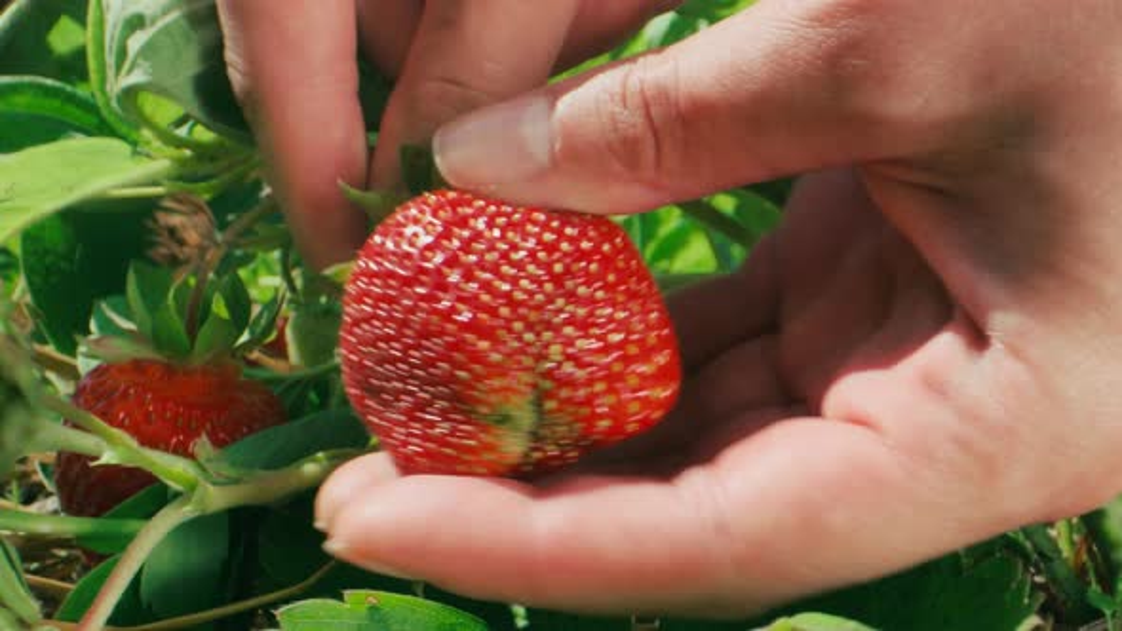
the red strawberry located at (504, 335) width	0.043 metres
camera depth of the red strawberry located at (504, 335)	0.254 metres
